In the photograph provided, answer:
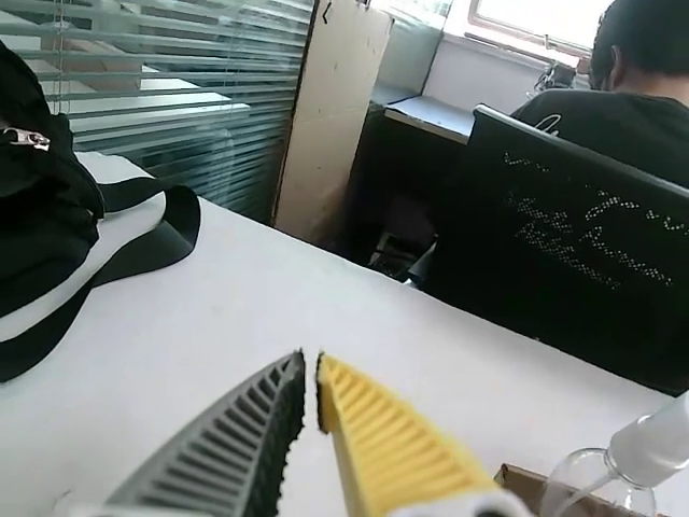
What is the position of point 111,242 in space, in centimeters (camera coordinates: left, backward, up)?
(22.2, -46.3, 1.7)

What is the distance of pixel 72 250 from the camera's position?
16.28 inches

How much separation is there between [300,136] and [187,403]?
102.2 centimetres

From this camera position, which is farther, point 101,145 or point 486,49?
point 486,49

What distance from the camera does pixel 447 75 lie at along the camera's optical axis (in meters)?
2.504

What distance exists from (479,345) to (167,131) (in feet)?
2.243

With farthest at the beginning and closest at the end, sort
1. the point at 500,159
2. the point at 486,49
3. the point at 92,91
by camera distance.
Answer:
the point at 486,49, the point at 92,91, the point at 500,159

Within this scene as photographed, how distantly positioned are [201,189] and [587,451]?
956 mm

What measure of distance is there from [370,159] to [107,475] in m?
1.739

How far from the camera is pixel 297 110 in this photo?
118.3 cm

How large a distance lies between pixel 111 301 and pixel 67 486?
0.553 feet

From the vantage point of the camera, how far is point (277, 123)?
1.184 meters

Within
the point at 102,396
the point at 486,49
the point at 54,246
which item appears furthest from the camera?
the point at 486,49

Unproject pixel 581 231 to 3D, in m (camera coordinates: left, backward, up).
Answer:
(-0.269, -0.554, 0.033)

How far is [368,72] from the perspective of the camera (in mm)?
1496

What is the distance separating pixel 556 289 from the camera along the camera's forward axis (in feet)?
2.030

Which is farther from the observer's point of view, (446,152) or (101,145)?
(446,152)

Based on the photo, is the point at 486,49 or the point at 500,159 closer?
the point at 500,159

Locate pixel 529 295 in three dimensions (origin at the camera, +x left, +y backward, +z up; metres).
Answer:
(-0.245, -0.647, -0.047)

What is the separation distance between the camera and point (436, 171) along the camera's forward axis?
1928 mm

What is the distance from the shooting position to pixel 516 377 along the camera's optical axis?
0.448 meters

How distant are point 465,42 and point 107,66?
210.9 cm

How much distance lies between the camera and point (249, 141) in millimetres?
1123
